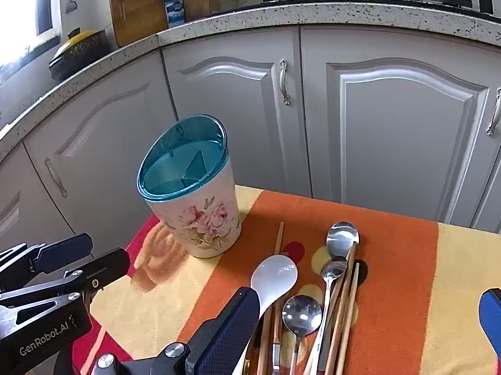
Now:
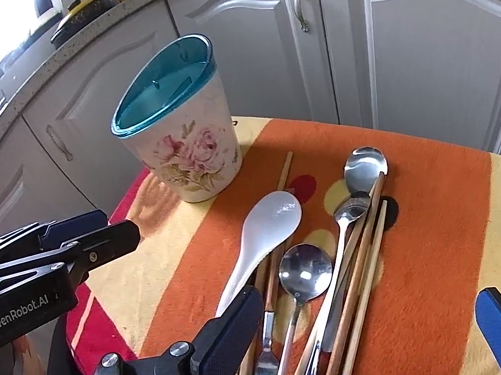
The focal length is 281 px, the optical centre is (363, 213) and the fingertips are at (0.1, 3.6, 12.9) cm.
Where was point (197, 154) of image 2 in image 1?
[213, 221]
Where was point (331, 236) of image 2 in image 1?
[319, 289]
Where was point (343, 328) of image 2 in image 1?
[332, 354]
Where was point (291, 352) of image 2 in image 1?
[295, 372]
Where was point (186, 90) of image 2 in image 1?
[210, 171]
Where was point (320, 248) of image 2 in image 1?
[312, 298]
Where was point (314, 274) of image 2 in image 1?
[310, 316]
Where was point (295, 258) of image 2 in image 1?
[295, 305]
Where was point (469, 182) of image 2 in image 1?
[420, 247]
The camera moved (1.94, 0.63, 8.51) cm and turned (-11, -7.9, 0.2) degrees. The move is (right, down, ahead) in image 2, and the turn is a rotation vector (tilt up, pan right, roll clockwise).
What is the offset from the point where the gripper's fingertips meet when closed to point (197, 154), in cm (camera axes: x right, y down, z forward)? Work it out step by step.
In image 1: (213, 221)
Lens distortion: too large to triangulate
Depth by eye ≈ 21.5 cm
Right of the camera ≈ -14.9 cm
Down from the camera ≈ -5.3 cm
From the fingertips = (right, down, depth) - fingertips = (-14.9, -5.3, 21.5) - (0.1, 3.6, 12.9) = (-15.0, -8.9, 8.6) cm
Between the fingers? no
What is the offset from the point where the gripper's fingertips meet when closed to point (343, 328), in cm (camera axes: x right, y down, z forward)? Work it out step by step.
In image 1: (332, 354)
Lens distortion: too large to triangulate
Depth by eye ≈ 17.8 cm
Right of the camera ≈ -1.4 cm
Down from the camera ≈ 7.7 cm
From the fingertips = (right, down, depth) - fingertips = (-1.4, 7.7, 17.8) - (0.1, 3.6, 12.9) = (-1.5, 4.1, 4.9) cm
Between the fingers? no
